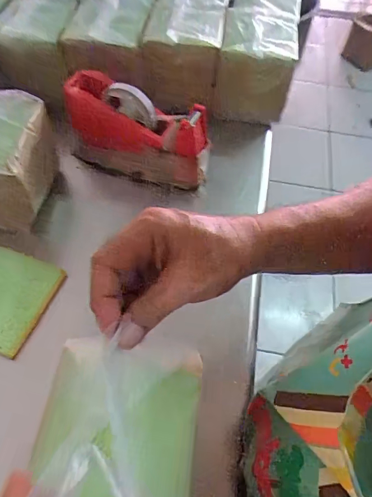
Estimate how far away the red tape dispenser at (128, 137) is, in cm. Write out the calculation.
Opposite edges: (65, 106), (208, 153)
Real span ≈ 21.1 cm
Span in the image = √((208 - 65)² + (153 - 106)²) = 151 px
Focal length ≈ 390 px
Depth = focal length × real span / span in the image = 390 × 21.1 / 151 = 54.5 cm
